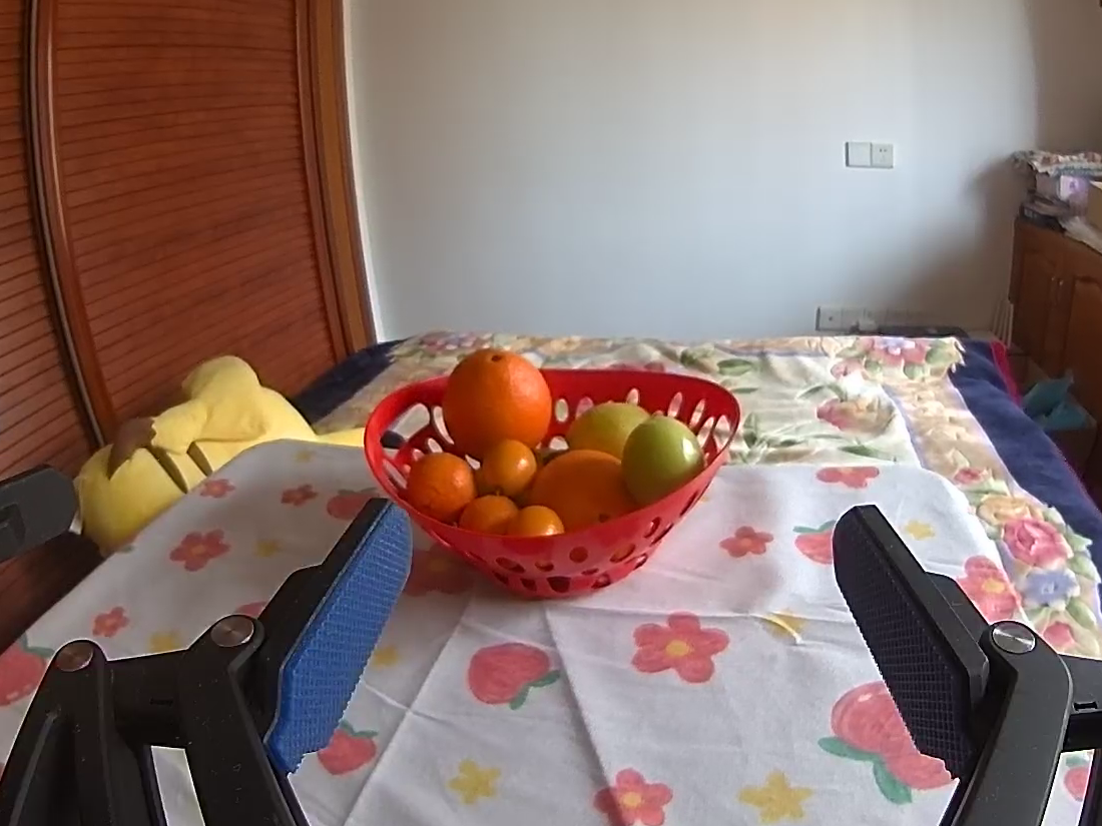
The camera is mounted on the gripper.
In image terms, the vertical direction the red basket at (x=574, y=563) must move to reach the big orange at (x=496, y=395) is up.
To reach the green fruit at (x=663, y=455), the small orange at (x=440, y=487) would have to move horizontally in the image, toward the right.
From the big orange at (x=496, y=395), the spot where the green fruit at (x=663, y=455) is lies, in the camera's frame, 10.6 cm to the right, 2.7 cm down and 6.3 cm back.
